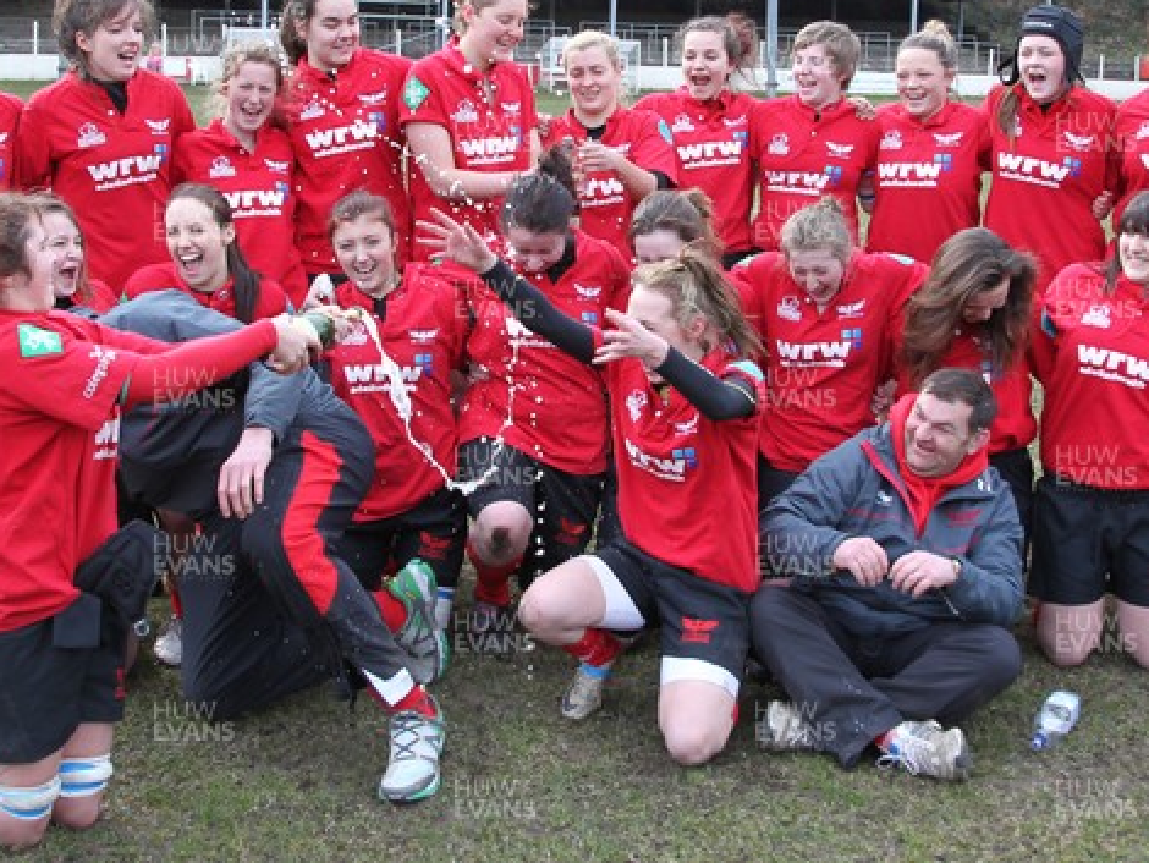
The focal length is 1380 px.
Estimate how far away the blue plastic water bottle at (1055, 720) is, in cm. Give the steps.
Opposite edges: (1071, 691), (1037, 750)
Real size ≈ 19.6 cm
Size in pixels = √((1071 − 1037)² + (750 − 691)²) = 68 px
Distance from the camera = focal length × real size ÷ size in pixels = 1380 × 19.6 ÷ 68 = 397.8 cm
